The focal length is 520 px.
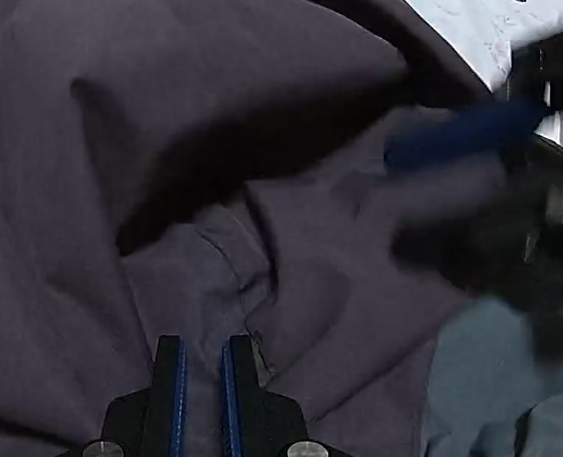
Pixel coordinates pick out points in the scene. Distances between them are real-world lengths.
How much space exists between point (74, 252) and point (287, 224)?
6.3 cm

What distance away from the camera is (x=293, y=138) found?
0.540 ft

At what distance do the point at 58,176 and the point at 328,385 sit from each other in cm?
8.5

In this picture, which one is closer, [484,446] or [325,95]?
[484,446]

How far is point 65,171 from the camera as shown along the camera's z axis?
11.7 centimetres

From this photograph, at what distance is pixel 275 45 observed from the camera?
159 millimetres

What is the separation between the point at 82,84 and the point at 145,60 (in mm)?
19

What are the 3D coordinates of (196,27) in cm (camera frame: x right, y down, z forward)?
(-2.4, -6.0, 14.7)

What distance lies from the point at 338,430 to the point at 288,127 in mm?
90

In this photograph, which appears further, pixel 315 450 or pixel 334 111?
pixel 334 111

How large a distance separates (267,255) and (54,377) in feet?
0.228

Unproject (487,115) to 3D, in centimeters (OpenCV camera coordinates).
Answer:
(7.2, -3.8, 16.7)

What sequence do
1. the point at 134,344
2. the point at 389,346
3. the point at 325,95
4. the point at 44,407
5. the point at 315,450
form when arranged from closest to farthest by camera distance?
1. the point at 315,450
2. the point at 44,407
3. the point at 134,344
4. the point at 389,346
5. the point at 325,95

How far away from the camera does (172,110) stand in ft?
0.434

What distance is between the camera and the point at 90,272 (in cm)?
11.5

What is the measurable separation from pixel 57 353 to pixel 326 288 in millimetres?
74

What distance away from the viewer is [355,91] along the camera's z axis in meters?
0.179

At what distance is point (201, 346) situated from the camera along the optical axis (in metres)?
0.128

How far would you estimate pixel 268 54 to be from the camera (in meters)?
0.155

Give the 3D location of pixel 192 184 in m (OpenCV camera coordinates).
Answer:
(-0.025, -0.012, 0.145)

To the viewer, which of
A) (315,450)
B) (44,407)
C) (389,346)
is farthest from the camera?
(389,346)

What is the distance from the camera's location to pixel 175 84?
0.441 ft
